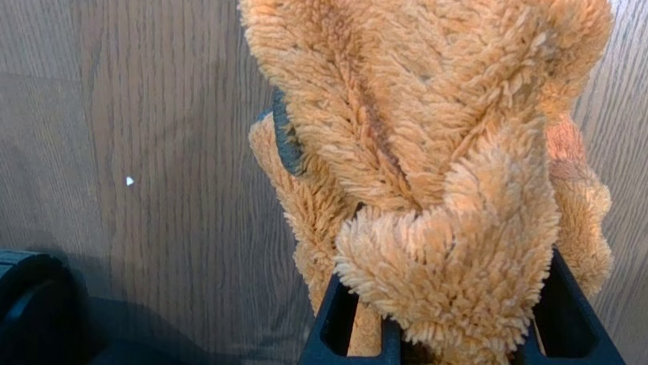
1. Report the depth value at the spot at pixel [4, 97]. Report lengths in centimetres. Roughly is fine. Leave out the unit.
47
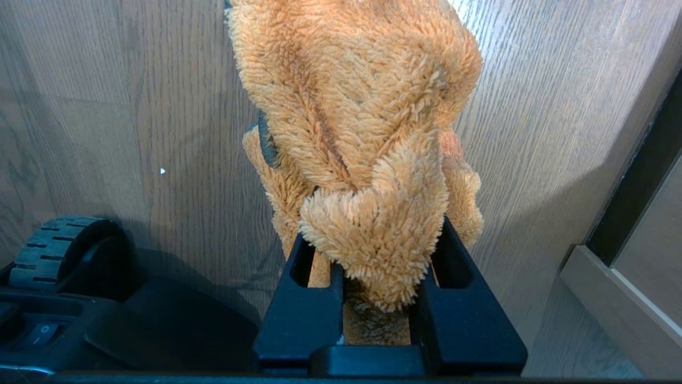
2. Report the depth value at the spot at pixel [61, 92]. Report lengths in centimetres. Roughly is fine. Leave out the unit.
41
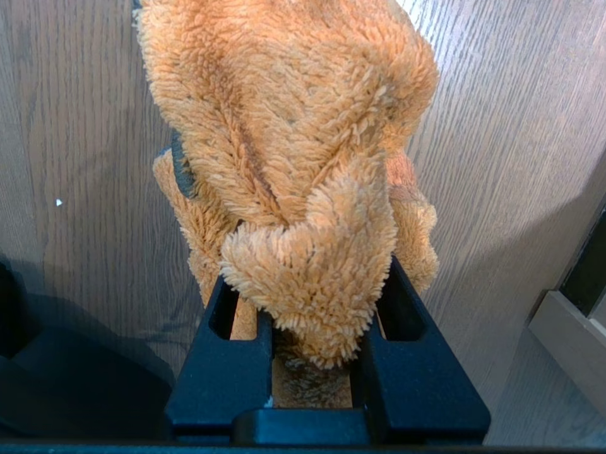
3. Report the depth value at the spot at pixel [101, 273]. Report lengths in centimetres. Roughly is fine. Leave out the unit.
47
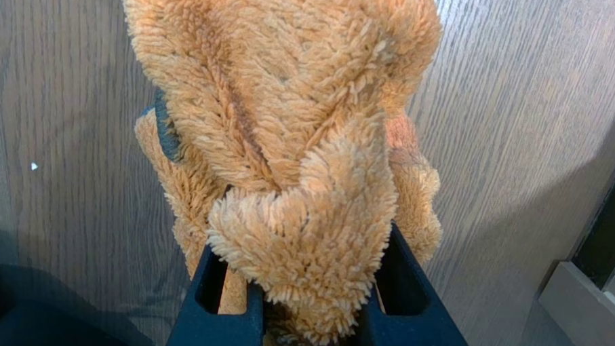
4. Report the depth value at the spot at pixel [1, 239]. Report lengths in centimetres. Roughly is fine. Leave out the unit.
45
